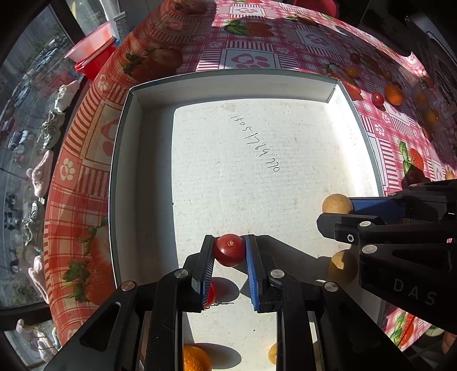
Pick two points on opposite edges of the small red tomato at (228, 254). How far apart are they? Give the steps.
Physical size: about 2.2 cm
Opposite edges: (228, 267), (230, 233)
Size in pixels = sqrt((230 - 228)^2 + (267 - 233)^2) = 34 px
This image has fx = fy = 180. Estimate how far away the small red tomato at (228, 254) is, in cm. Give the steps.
Depth = focal length * physical size / size in pixels = 180 * 2.2 / 34 = 11.6 cm
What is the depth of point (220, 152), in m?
0.143
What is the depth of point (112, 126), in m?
0.137
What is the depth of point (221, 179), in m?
0.138
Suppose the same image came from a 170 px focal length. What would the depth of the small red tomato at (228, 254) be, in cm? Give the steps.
Depth = focal length * physical size / size in pixels = 170 * 2.2 / 34 = 11.0 cm
